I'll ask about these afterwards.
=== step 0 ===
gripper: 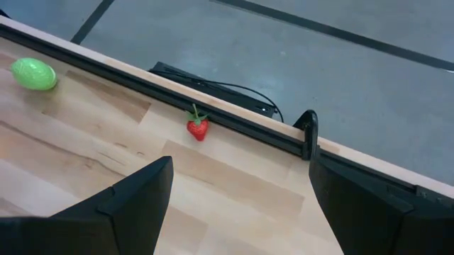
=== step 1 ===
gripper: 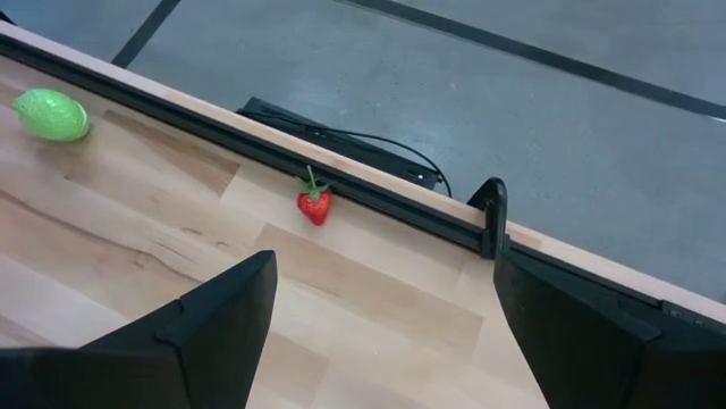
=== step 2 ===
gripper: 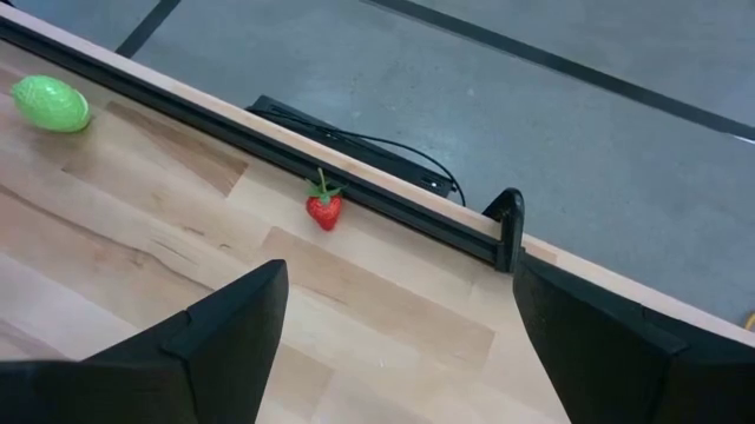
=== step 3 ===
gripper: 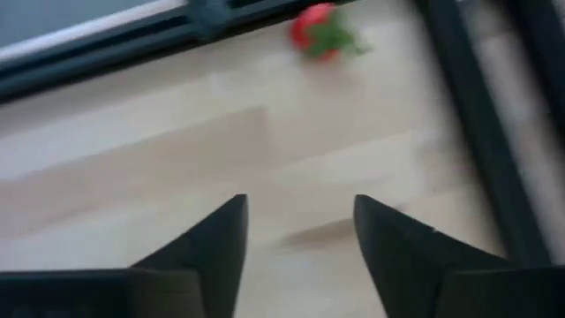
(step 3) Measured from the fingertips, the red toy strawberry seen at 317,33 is 10.8 cm away.
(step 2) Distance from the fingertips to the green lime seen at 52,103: 40.9 cm.
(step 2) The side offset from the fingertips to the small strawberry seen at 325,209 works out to 5.7 cm to the left.
